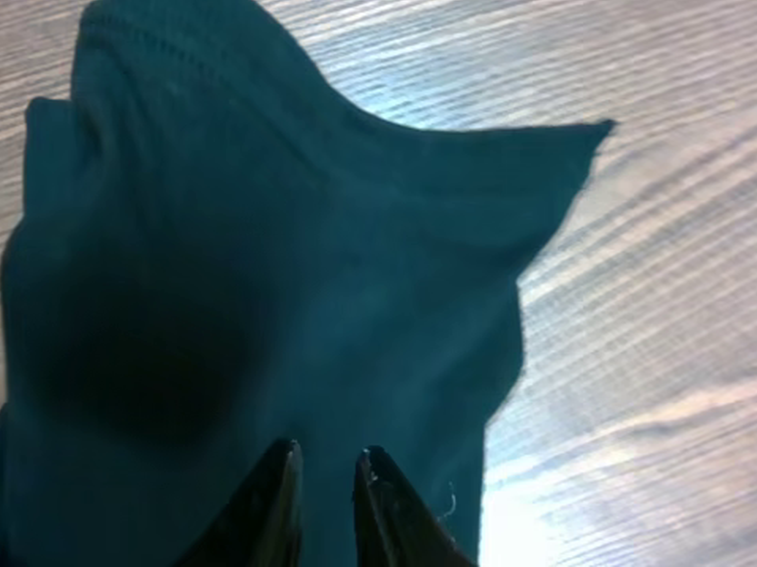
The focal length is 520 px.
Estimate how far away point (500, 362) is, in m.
0.232
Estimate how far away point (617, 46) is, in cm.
24.2
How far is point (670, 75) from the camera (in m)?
0.244
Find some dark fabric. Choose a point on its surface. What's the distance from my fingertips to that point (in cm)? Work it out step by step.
Where the fingertips would meet: at (326, 465), depth ≈ 9.5 cm
Dark fabric: at (272, 245), depth ≈ 21.9 cm
Forward = object depth - fingertip depth = 21.9 - 9.5 = 12.4 cm
Right of the fingertips ≈ -2.4 cm
Down from the fingertips ≈ -5.0 cm
Total distance = sqrt(forward^2 + right^2 + down^2) = sqrt(12.4^2 + (-2.4)^2 + (-5.0)^2) = 13.6 cm
